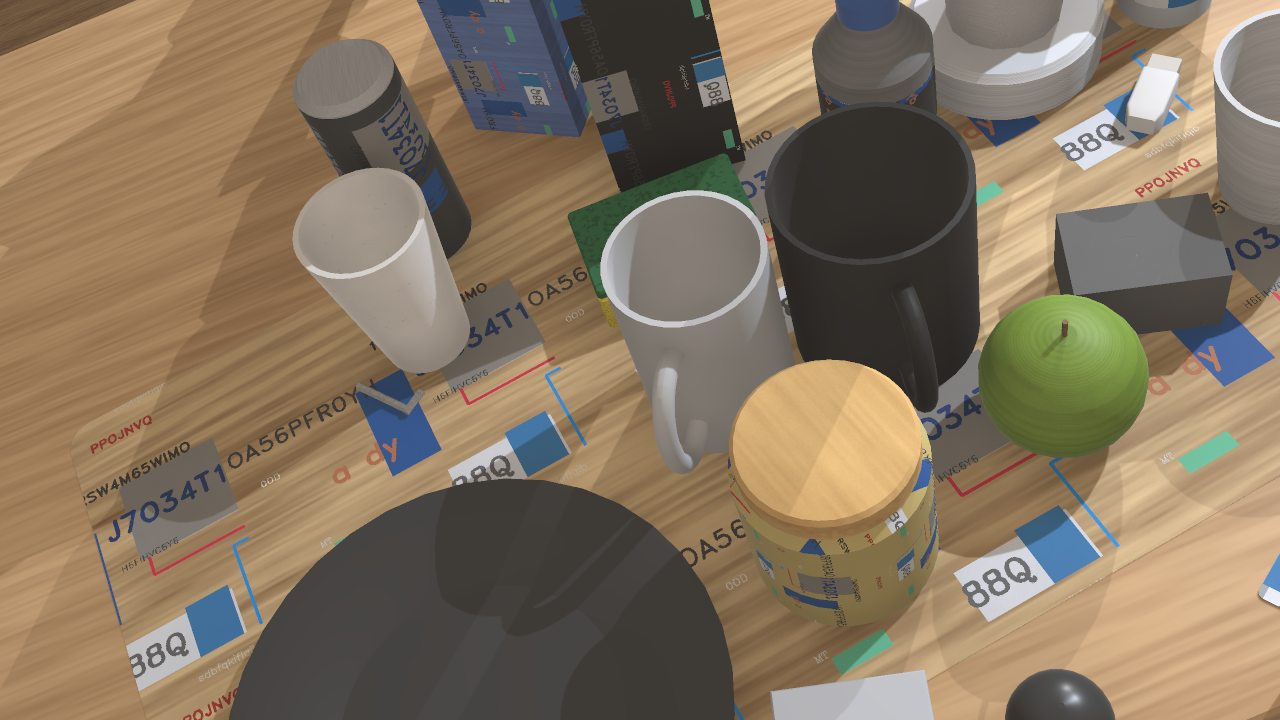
From where the picture was taken, the can at pixel 378,127 is about 27.7 inches away.
The picture puts the cup at pixel 396,289 at a depth of 27.1 inches.
Of the block at pixel 1147,261 and pixel 94,142, the camera is farther from pixel 94,142.
